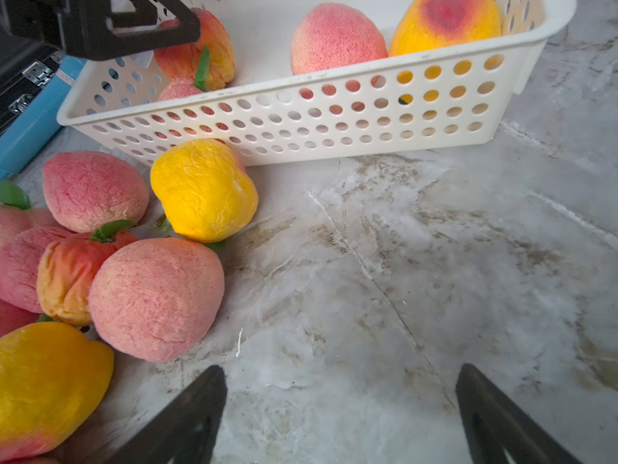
Centering the claw on the white basket located at (275, 126) means moving it 4.8 centimeters to the left and 6.7 centimeters up.
In the gripper's forward direction, the gap from the tips to the white basket located at (275, 126) measures 13.0 centimeters.
